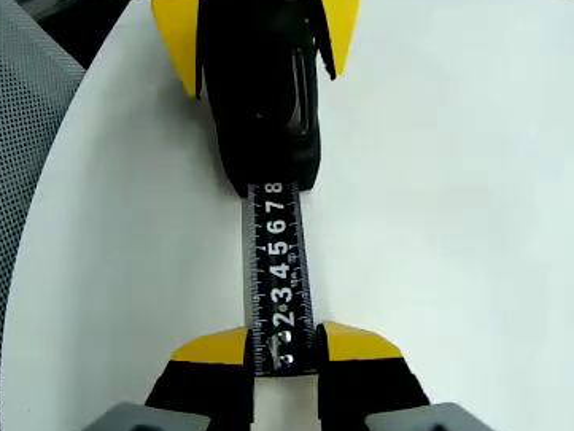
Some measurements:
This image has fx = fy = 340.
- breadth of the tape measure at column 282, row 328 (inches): 0.9
